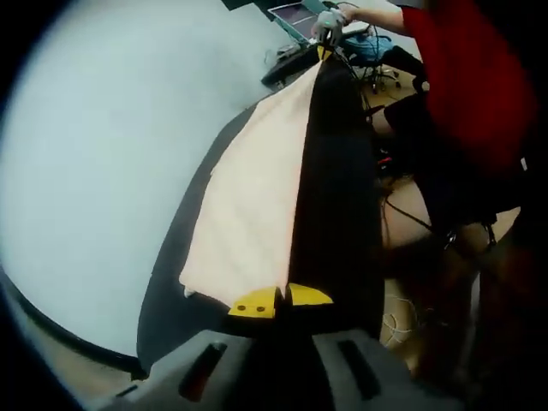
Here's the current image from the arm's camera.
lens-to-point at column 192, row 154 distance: 29.7 in
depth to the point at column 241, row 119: 28.3 in
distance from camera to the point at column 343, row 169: 9.3 in
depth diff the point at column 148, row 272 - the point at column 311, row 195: 11.1 in
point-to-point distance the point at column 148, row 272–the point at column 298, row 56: 62.2 in
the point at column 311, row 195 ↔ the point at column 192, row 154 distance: 28.2 in
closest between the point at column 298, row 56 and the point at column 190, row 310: the point at column 190, row 310
